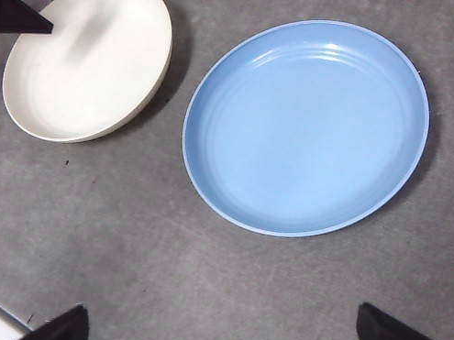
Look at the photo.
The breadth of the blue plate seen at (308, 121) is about 20 cm.
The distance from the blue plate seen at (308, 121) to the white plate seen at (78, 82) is 26 cm.
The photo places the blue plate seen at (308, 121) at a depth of 36 cm.
